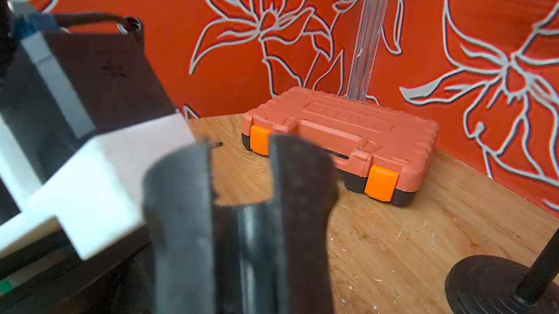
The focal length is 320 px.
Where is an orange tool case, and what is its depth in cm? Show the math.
Pixel: (381, 142)
Endpoints: (248, 111), (427, 167)
Apparent size = sqrt((427 - 248)**2 + (167 - 111)**2) = 188 px
Actual size ~ 26.6 cm
Distance from the camera = focal length * actual size / apparent size = 320 * 26.6 / 188 = 45.3 cm
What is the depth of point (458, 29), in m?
0.548
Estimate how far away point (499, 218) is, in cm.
41.5
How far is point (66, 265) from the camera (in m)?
0.124
